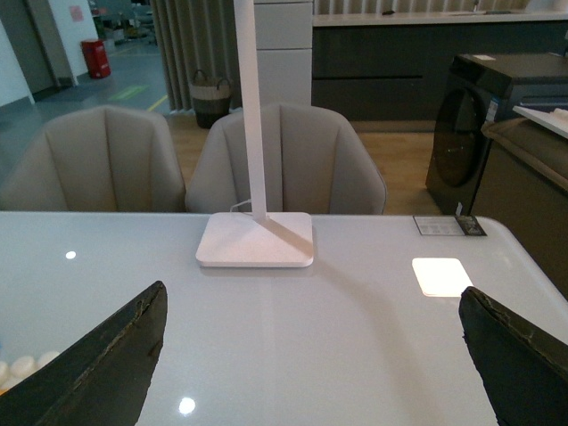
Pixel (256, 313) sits 0.576 metres from the camera.
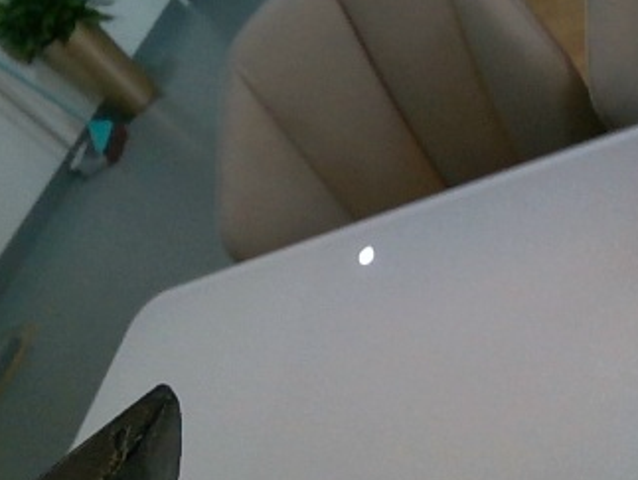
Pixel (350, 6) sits 0.900 metres from the camera.
